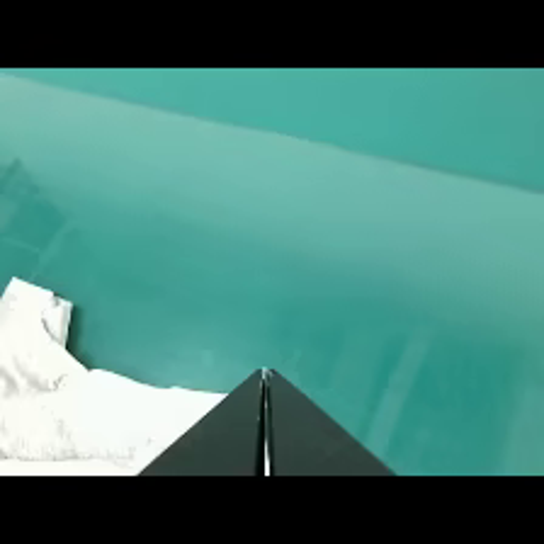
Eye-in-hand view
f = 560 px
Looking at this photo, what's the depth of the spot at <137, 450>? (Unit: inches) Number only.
21.6
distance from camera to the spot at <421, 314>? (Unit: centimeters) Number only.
57.6
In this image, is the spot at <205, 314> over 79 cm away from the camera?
no
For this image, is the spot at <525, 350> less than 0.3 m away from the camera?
no
